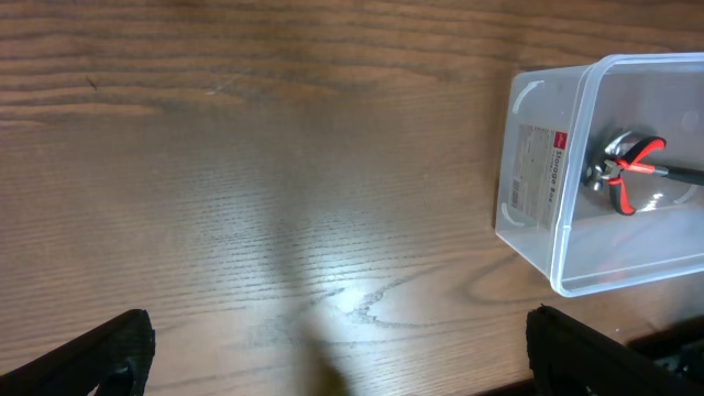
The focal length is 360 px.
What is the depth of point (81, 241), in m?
0.279
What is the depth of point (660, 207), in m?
0.426
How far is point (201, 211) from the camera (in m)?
0.295
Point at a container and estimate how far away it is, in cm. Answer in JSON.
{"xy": [600, 251], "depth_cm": 42.4}
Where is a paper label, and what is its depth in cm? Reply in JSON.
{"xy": [539, 161], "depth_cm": 29.0}
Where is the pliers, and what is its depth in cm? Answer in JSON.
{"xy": [627, 163], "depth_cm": 36.5}
